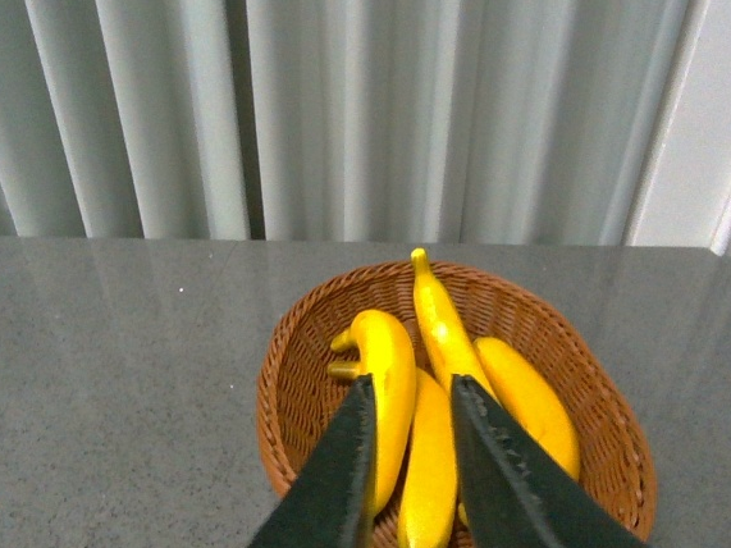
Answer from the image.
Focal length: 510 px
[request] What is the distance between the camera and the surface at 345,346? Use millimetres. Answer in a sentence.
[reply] The estimated depth of the surface at 345,346 from the camera is 455 millimetres.
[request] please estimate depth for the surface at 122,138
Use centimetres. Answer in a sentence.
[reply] The surface at 122,138 is at a depth of 67.8 centimetres.
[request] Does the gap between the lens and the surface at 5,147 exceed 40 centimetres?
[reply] yes
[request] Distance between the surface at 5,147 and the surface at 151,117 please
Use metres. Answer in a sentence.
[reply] The surface at 5,147 and the surface at 151,117 are 0.203 metres apart.
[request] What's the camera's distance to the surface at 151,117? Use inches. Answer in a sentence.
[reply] The range from the camera to the surface at 151,117 is 25.5 inches.
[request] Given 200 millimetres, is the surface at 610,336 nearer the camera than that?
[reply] no
